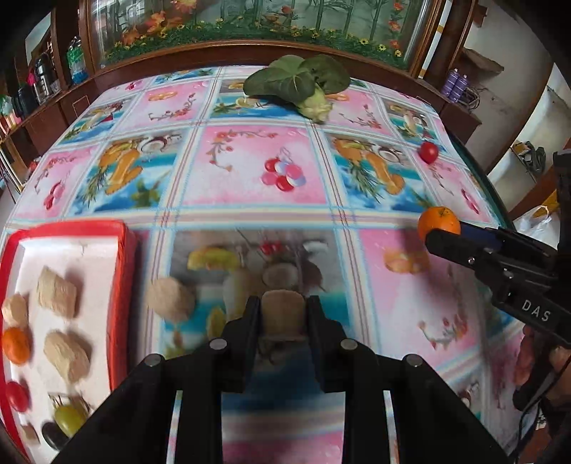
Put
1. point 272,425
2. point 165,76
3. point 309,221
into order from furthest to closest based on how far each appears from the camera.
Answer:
point 165,76 > point 309,221 > point 272,425

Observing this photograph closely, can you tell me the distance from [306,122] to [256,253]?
0.194 meters

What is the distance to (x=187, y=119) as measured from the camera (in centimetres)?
22.6

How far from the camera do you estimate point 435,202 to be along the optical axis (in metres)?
0.208

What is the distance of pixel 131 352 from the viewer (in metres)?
0.104

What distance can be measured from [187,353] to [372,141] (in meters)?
0.300

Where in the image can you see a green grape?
(68, 419)

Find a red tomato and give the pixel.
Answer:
(16, 396)

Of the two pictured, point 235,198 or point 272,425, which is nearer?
point 272,425

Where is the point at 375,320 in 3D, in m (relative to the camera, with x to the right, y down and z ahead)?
(0.064, 0.051, 0.136)

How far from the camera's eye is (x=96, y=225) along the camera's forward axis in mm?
111

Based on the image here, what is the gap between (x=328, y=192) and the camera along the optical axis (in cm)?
18.5

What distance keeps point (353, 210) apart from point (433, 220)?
71 mm

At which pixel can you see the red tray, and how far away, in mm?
(121, 271), 101 mm

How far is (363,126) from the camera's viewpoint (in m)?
0.266

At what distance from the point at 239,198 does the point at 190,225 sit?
45 millimetres

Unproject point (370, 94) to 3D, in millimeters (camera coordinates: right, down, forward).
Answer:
(160, -275, 305)

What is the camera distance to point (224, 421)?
0.094 metres

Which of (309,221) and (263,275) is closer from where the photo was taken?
(263,275)

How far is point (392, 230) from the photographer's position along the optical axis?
17.5cm
